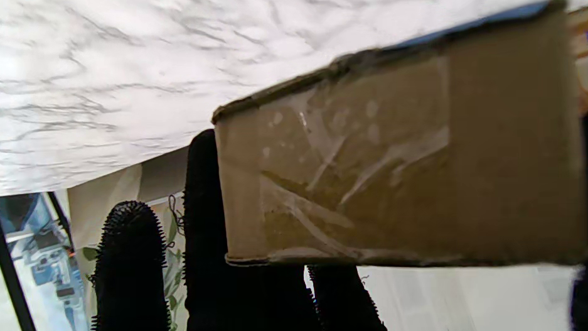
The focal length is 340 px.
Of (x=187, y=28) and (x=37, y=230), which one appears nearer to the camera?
(x=187, y=28)

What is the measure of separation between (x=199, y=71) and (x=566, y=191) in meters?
0.27

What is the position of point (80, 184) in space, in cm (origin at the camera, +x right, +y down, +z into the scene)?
(-36.6, 3.4, 60.1)

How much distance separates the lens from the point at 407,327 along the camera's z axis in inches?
21.50

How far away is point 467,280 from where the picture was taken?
54.3 centimetres

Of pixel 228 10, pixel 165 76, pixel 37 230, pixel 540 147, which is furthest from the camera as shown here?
pixel 37 230

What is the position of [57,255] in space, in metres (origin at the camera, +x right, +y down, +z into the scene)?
(-0.893, 0.344, 1.310)

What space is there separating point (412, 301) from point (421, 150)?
0.57 m

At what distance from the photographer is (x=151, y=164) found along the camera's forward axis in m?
0.64

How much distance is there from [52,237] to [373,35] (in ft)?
4.84

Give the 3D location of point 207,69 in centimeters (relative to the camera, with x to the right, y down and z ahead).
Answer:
(-6.8, -7.5, 27.8)

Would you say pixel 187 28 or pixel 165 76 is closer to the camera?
pixel 187 28

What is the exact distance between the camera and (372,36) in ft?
1.00

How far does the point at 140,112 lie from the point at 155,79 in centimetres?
7.7

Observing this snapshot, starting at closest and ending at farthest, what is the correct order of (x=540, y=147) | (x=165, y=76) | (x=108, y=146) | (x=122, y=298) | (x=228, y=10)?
1. (x=540, y=147)
2. (x=122, y=298)
3. (x=228, y=10)
4. (x=165, y=76)
5. (x=108, y=146)

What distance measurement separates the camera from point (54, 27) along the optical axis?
177 mm

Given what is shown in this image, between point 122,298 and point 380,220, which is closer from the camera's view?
point 380,220

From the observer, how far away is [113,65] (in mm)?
231

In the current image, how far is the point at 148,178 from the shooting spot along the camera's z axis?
64.7cm

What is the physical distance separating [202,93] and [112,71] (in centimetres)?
9.9

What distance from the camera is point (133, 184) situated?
65.6 cm

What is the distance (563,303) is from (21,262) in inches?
68.84

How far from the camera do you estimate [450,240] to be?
60 mm
